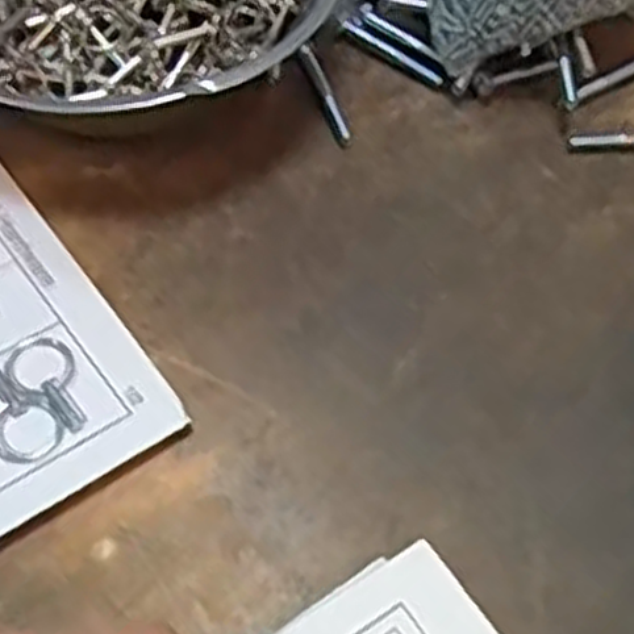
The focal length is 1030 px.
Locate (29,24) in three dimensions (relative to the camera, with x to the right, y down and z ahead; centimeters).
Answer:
(-15.5, -15.8, 55.4)

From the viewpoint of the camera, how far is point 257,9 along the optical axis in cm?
55.8

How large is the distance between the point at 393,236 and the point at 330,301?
55mm

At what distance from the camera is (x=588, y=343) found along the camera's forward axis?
49.0cm

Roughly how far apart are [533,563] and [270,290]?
17.2 cm

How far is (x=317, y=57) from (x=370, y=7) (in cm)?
4.5

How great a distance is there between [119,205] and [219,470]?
0.157 metres

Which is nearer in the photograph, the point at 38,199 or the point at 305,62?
the point at 38,199

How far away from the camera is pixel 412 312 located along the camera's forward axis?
49.4 centimetres

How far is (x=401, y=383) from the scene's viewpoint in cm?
46.8

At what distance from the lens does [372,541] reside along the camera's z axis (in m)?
0.422

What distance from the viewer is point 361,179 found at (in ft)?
1.774

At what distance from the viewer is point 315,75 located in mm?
570

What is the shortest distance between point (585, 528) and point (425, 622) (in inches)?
3.48

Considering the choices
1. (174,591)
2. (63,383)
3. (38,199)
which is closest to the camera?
(174,591)

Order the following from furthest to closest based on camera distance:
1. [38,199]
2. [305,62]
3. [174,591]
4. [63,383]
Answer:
[305,62], [38,199], [63,383], [174,591]

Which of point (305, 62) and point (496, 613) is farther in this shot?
point (305, 62)

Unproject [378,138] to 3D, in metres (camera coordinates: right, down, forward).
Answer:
(0.032, -0.095, 0.555)

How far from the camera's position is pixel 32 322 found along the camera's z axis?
464 millimetres

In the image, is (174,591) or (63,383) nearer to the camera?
(174,591)

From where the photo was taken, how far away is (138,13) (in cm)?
56.6

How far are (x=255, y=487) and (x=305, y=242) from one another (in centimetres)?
13.5

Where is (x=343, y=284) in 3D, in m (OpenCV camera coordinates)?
(0.013, -0.015, 0.498)
